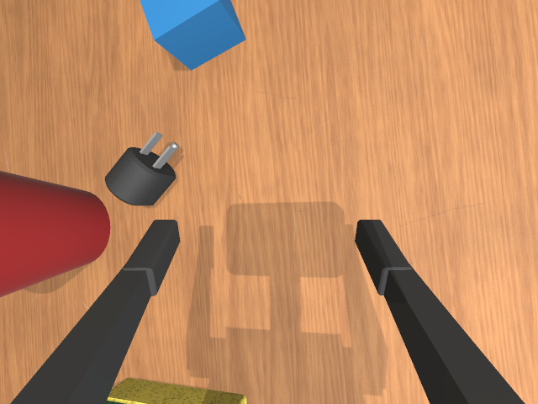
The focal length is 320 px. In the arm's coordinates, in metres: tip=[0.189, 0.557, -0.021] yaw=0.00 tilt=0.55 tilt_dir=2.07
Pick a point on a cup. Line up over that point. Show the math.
Cup: pixel (46, 231)
Spot straight below the gripper: (300, 223)
Gap right in the image ~ -0.131 m
Gap up in the image ~ -0.004 m
Image right, in the arm's axes = (cos(yaw), sin(yaw)) = (cos(0.00), sin(0.00)) = (1.000, 0.000)
Image up, in the arm's axes = (-sin(yaw), cos(yaw)) = (0.000, 1.000)
Move = gap right * image right + gap up * image up = -0.131 * (1.000, 0.000) + (-0.004) * (0.000, 1.000) = (-0.131, -0.004) m
Goal = tip + move = (0.189, 0.557) + (-0.131, -0.004) = (0.058, 0.553) m
Distance to move = sqrt((-0.131)**2 + (-0.004)**2) = 0.131 m
Lined up already (within 0.02 m)? 0.131 >= 0.02, so no
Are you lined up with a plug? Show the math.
Plug: pixel (142, 174)
Spot straight below the gripper: (300, 223)
Gap right in the image ~ -0.085 m
Gap up in the image ~ 0.028 m
Image right, in the arm's axes = (cos(yaw), sin(yaw)) = (cos(0.00), sin(0.00)) = (1.000, 0.000)
Image up, in the arm's axes = (-sin(yaw), cos(yaw)) = (0.000, 1.000)
Move = gap right * image right + gap up * image up = -0.085 * (1.000, 0.000) + 0.028 * (0.000, 1.000) = (-0.085, 0.028) m
Goal = tip + move = (0.189, 0.557) + (-0.085, 0.028) = (0.104, 0.585) m
Distance to move = sqrt((-0.085)**2 + 0.028**2) = 0.089 m
Lined up (within 0.02 m)? 0.089 >= 0.02, so no
